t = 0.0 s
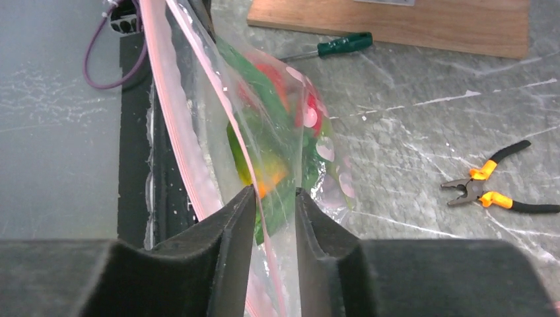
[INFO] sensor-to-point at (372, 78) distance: 44.7 cm.
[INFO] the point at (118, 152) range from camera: 44.5 cm.
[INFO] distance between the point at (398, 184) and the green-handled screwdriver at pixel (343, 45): 22.9 cm.
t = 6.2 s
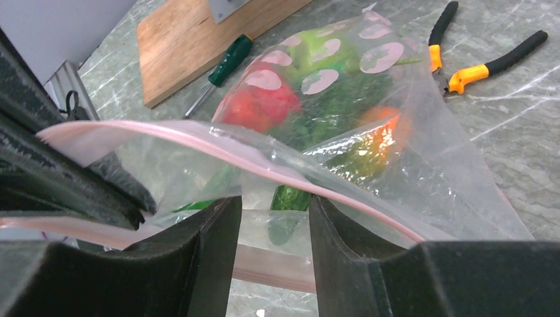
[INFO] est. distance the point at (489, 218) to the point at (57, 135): 29.9 cm.
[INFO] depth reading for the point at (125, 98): 53.5 cm.
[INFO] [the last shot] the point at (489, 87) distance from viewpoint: 27.9 cm.
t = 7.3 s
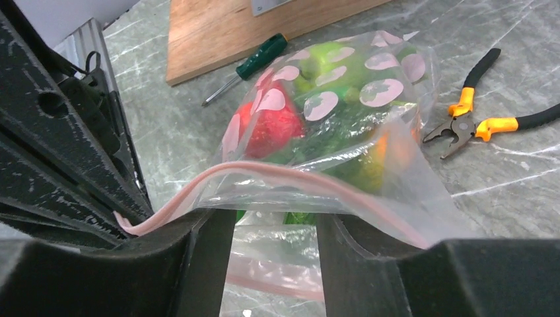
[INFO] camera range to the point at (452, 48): 34.3 cm.
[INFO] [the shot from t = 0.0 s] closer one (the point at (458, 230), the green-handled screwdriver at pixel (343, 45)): The point at (458, 230).
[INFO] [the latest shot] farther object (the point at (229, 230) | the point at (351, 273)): The point at (229, 230).
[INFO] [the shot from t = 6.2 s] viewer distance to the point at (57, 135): 8.5 cm.
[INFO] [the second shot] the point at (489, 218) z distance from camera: 24.5 cm.
